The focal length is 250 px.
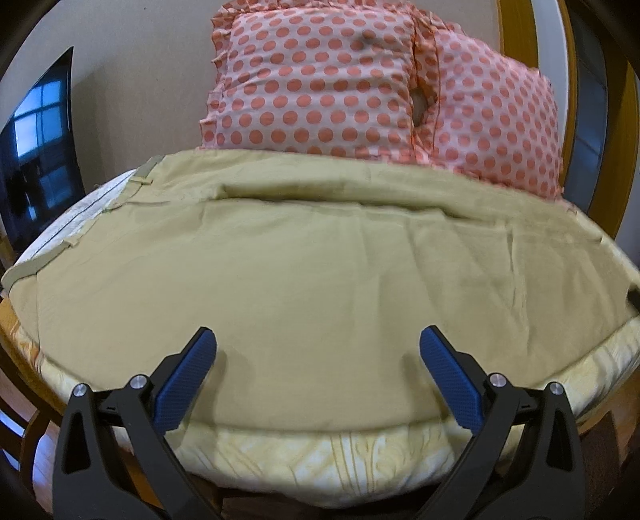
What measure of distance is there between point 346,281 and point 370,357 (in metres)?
0.059

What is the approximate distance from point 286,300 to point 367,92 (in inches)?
16.07

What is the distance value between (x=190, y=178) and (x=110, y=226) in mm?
145

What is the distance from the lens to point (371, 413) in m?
0.088

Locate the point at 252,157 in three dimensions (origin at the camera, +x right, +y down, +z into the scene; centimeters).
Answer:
(-10.9, -17.0, 37.3)

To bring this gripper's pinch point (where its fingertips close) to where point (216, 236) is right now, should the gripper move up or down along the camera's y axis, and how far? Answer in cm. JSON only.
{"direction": "up", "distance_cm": 5.5}

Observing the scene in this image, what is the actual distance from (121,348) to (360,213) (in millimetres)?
223

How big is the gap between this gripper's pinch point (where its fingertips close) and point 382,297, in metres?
0.045

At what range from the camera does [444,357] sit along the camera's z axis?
8.1 cm

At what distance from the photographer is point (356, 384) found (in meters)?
0.101

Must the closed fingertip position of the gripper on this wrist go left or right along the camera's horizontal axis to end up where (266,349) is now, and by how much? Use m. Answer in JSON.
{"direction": "left", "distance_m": 0.026}

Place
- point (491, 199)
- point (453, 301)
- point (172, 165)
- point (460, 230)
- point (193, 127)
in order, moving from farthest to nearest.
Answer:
point (193, 127), point (172, 165), point (491, 199), point (460, 230), point (453, 301)

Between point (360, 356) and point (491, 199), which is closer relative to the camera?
point (360, 356)

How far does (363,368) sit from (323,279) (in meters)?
0.069

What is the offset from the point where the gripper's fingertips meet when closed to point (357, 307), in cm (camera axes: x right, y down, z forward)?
(2.4, -0.7, 1.0)

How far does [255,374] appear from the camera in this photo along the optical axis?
0.104 meters

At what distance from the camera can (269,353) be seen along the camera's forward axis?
11.4 cm

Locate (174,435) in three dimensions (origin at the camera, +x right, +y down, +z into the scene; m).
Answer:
(-0.062, 0.076, 0.072)

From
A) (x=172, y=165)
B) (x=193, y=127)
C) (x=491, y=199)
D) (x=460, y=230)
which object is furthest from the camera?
(x=193, y=127)

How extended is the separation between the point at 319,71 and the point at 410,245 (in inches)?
14.50

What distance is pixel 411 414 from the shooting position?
0.086 m

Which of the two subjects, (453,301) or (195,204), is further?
(195,204)

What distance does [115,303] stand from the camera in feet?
0.423

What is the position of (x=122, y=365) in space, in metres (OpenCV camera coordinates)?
(-0.109, 0.059, 0.094)

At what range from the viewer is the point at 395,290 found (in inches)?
5.98

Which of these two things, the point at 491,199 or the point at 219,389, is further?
the point at 491,199

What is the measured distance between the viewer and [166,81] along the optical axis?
404 millimetres
